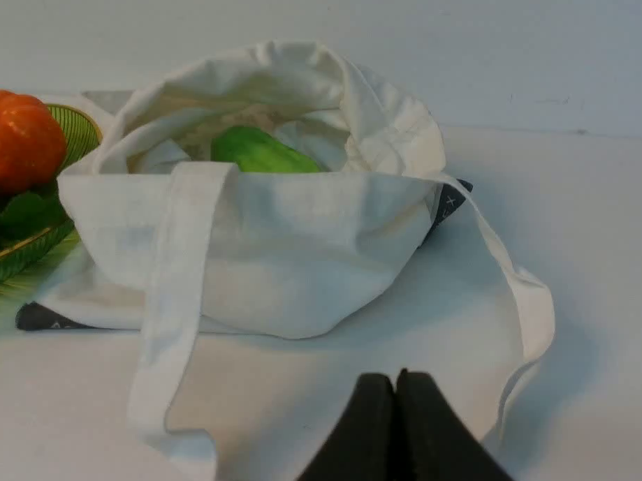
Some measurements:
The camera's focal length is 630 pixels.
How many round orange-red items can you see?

I can see one round orange-red item.

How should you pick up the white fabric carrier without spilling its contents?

Lift it gently by both straps, keeping it upright.

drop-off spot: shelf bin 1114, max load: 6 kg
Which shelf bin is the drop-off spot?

Shelf bin 1114

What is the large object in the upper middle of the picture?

It is a white fabric tote bag with its opening facing up.

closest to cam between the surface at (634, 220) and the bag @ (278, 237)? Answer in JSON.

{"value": "bag @ (278, 237)"}

